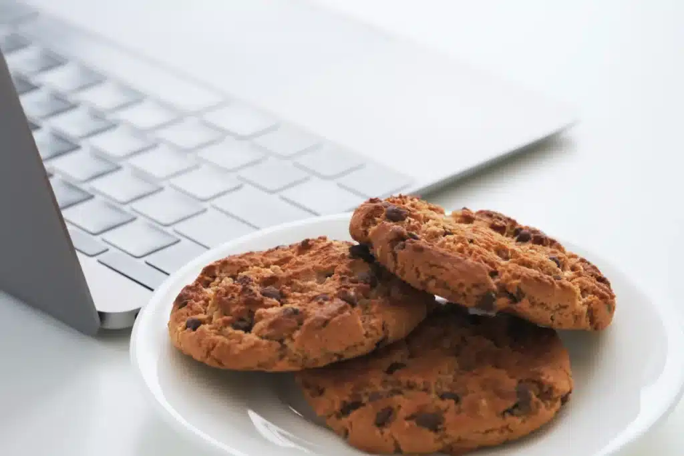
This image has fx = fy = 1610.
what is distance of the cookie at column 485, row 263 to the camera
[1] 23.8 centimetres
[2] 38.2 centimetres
2

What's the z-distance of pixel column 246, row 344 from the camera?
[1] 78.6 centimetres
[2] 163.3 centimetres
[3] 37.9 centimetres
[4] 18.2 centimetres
3

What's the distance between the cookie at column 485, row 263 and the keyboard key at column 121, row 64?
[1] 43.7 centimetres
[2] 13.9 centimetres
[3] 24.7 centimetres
3

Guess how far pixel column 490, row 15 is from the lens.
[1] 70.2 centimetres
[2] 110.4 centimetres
1

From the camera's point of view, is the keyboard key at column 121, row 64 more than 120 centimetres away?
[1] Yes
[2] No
2

